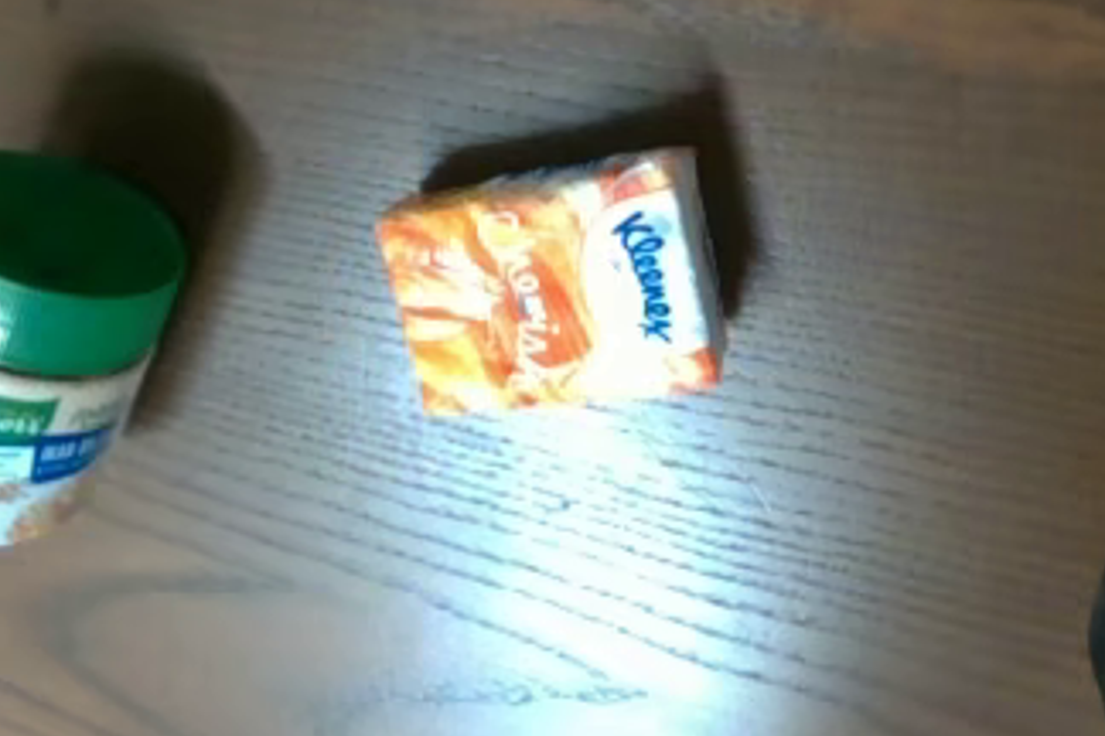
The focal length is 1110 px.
Is the width of the orange packet near (550, 264) smaller than 0.035 m? (yes/no)
Answer:
no
Which direction, right or left, would a robot push the green-lidded jar near (35, 270) to get it to the orange packet near (550, 264)?
Answer:
right
